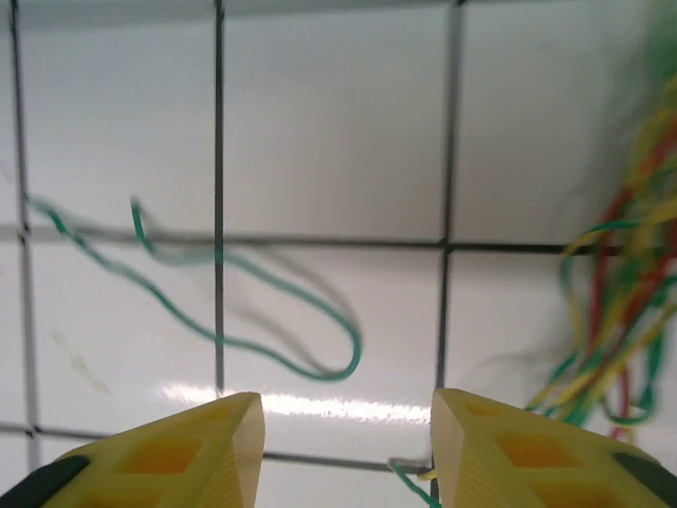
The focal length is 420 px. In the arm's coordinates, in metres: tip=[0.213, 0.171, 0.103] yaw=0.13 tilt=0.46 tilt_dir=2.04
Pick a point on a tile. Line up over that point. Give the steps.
Tile: pixel (334, 95)
Spot straight below the gripper: (379, 330)
Offset right in the picture ≈ -0.016 m
Offset up in the picture ≈ 0.100 m
Picture right, in the arm's axes = (cos(yaw), sin(yaw)) = (cos(0.13), sin(0.13)) = (0.992, 0.130)
Picture up, in the arm's axes = (-sin(yaw), cos(yaw)) = (-0.130, 0.992)
Move = offset right · picture right + offset up · picture up = -0.016 · (0.992, 0.130) + 0.100 · (-0.130, 0.992) = (-0.029, 0.097) m
Target = tip + move = (0.213, 0.171) + (-0.029, 0.097) = (0.184, 0.268) m
Distance to move = √((-0.029)² + 0.097²) = 0.101 m
Lined up before moving (within 0.02 m)? 0.101 ≥ 0.02, so no
